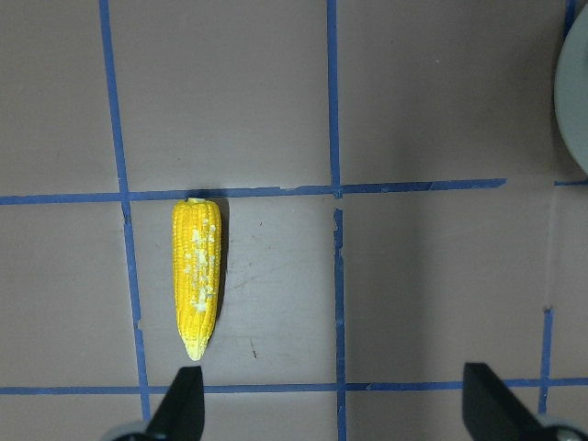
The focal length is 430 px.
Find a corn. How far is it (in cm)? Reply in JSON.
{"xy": [197, 216], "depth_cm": 44.4}
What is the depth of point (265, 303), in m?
0.50
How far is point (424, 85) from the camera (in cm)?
45.2
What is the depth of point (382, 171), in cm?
46.9
